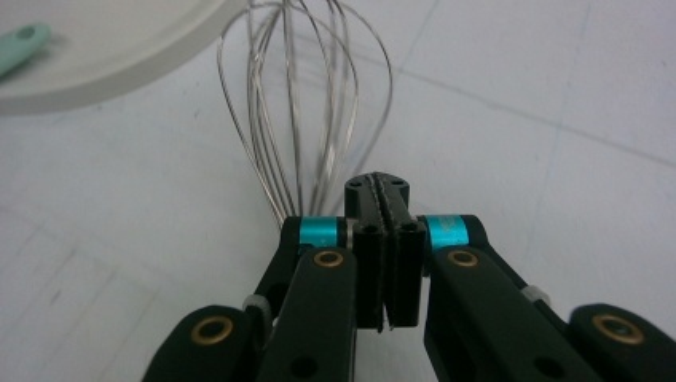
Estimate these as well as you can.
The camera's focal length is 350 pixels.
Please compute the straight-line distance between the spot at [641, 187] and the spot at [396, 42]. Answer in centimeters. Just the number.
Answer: 12.0
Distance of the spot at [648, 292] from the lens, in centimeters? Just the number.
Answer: 11.9
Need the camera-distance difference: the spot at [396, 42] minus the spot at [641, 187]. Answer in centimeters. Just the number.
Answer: 3.4
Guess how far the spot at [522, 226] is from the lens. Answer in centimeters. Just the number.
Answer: 13.0
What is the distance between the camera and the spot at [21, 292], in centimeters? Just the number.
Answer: 12.5
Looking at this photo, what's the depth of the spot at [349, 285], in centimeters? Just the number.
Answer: 6.2
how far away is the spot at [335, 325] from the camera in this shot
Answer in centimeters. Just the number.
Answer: 5.3
